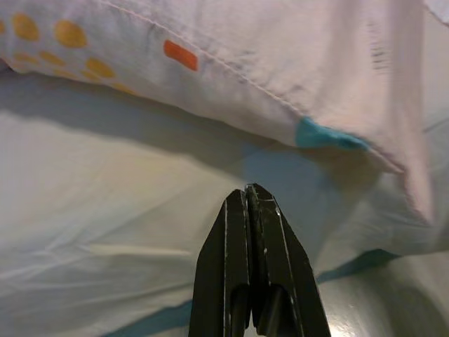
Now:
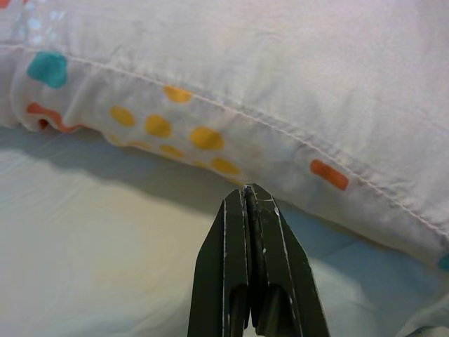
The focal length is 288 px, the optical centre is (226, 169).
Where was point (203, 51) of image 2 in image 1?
out of view
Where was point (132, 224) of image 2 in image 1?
[50, 152]
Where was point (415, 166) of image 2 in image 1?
[257, 35]
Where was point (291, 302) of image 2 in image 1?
on the gripper
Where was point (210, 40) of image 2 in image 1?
out of view
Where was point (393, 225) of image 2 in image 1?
[246, 103]
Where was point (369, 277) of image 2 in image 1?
[273, 185]
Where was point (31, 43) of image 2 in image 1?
out of view
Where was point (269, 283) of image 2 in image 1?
on the gripper
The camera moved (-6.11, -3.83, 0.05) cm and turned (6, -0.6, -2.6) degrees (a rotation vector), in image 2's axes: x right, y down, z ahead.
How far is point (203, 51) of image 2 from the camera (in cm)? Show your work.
Match in image 1: out of view, so can't triangulate
Estimated depth ≈ 13.6 cm
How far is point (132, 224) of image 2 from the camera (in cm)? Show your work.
Match in image 1: (50, 152)
Lens distortion: small
Without the rotation = (50, 152) rotated by (-6, 0.6, 2.6) degrees = (55, 174)
Shift in x = 55 - 132 = -77 px
Pixels from centre = 55 - 226 = -171 px
Depth = (focal length * move right - pixels from centre * move ahead) / shift = (288 * (-6.11) - (-171) * 0.05) / (-77) = (-1759.68 - (-8.55)) / (-77) = -1751.13 / (-77) = 22.7 cm
